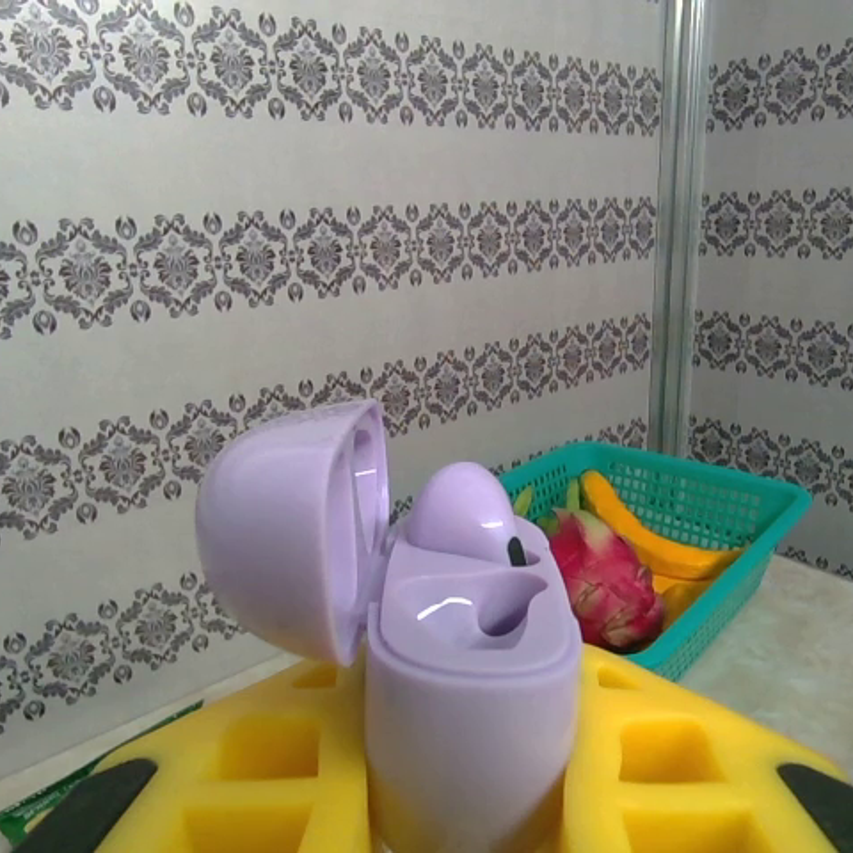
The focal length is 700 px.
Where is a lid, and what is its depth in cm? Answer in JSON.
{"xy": [290, 510], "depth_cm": 6.4}
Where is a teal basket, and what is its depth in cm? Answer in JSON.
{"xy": [702, 505], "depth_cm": 70.7}
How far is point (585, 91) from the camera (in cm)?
71.3
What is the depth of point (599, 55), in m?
0.716
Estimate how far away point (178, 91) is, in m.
0.472
